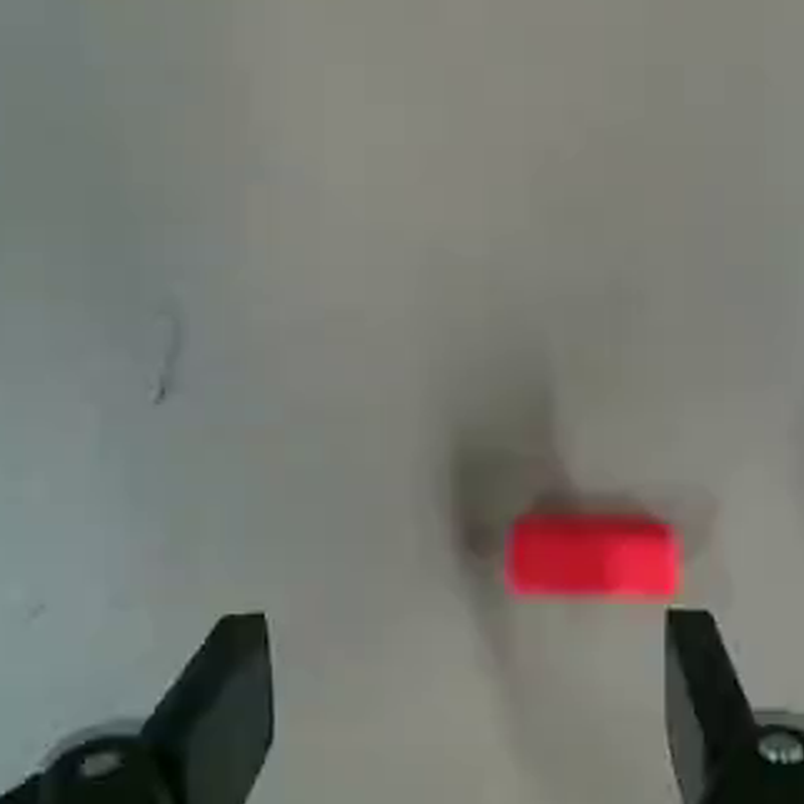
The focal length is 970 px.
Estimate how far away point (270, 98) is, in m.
0.185
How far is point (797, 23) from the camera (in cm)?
17.7
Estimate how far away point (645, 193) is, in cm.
18.2
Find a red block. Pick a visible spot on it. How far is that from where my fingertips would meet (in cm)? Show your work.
Where the fingertips would meet: pixel (474, 648), depth ≈ 15.6 cm
Red block: pixel (560, 553), depth ≈ 17.9 cm
Ahead = object depth - fingertip depth = 17.9 - 15.6 = 2.3 cm
Right of the fingertips ≈ 1.5 cm
Down from the fingertips ≈ -0.9 cm
Total distance = sqrt(ahead^2 + right^2 + down^2) = sqrt(2.3^2 + 1.5^2 + (-0.9)^2) = 2.9 cm
